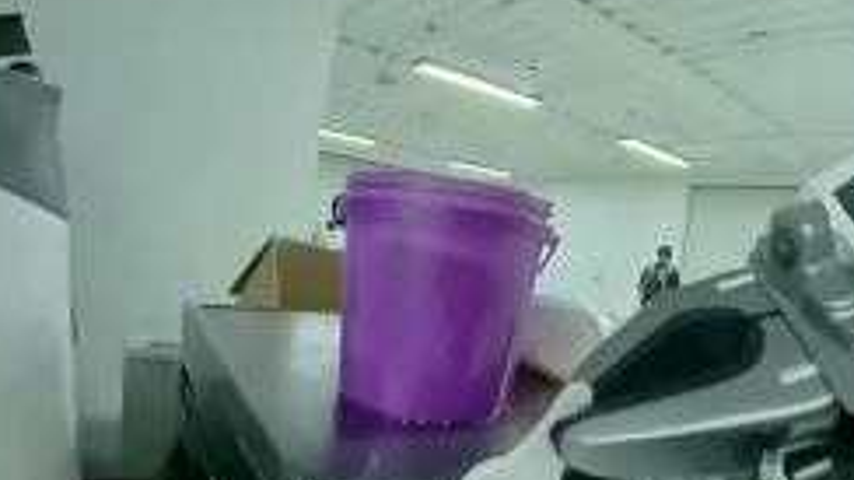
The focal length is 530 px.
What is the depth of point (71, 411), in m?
0.383
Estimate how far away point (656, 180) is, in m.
5.997
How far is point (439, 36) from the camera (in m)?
3.677
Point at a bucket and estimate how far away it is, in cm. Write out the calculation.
Position in the image: (442, 292)
Endpoints: (341, 299), (530, 299)
Apparent size = 530 − 341 = 189 px
Physical size ≈ 13.5 cm
Depth = focal length × physical size ÷ apparent size = 530 × 13.5 ÷ 189 = 37.9 cm
